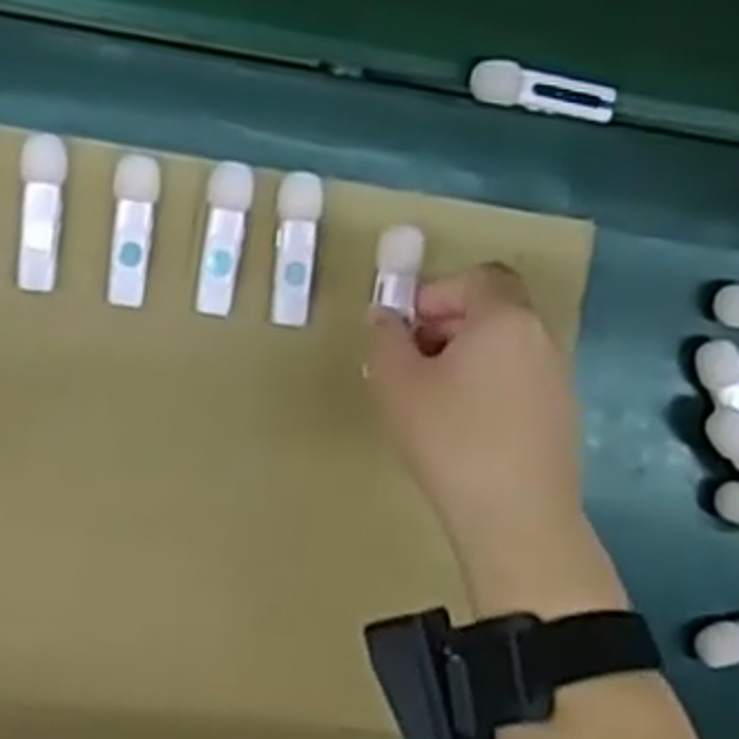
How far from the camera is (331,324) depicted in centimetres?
57.1

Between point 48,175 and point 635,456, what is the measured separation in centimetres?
29.5

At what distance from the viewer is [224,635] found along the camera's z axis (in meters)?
0.587

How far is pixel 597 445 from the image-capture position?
61.7 cm

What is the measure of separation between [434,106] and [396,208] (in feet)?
0.175

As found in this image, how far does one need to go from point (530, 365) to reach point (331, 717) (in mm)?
202

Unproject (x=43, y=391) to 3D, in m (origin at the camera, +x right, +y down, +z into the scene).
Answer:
(-0.143, 0.010, 0.562)

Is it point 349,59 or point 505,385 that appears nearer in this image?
point 505,385

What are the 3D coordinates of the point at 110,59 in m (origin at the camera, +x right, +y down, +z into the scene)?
(-0.112, -0.134, 0.559)

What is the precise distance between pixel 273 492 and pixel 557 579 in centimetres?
16.7

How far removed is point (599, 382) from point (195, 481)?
19.0cm

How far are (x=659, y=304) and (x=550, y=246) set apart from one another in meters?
0.066

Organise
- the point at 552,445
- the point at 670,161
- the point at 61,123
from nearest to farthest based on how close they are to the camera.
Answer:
the point at 552,445, the point at 61,123, the point at 670,161

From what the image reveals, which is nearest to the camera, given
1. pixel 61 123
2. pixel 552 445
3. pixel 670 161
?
pixel 552 445

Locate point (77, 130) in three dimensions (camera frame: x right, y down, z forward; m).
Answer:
(-0.127, -0.103, 0.558)

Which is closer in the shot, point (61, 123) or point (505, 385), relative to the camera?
point (505, 385)

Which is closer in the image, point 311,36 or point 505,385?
point 505,385

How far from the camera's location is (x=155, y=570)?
582mm

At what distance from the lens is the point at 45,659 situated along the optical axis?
57.6cm

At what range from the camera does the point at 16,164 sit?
1.759 ft

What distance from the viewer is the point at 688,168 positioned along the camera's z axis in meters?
0.623

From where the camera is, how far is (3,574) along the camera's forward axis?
22.49 inches

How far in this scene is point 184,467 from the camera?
1.898 ft
